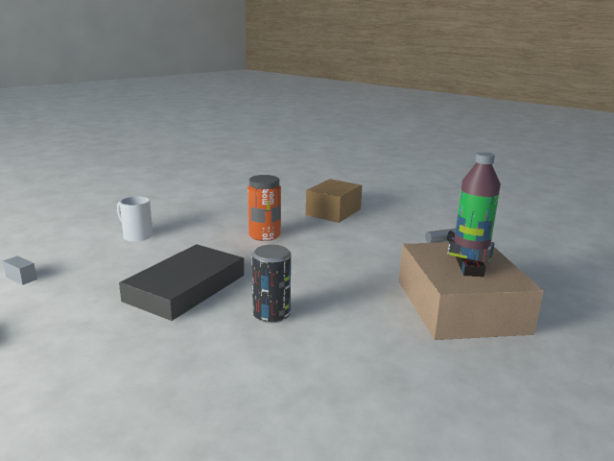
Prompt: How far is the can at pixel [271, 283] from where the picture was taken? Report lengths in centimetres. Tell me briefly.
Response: Its depth is about 88.9 centimetres.

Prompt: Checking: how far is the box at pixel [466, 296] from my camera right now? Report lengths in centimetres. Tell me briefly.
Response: It's roughly 86.0 centimetres from the lens.

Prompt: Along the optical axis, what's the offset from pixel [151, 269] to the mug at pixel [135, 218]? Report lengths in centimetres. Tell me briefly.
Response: That's about 20.2 centimetres.

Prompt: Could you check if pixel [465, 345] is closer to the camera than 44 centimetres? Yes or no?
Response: No.

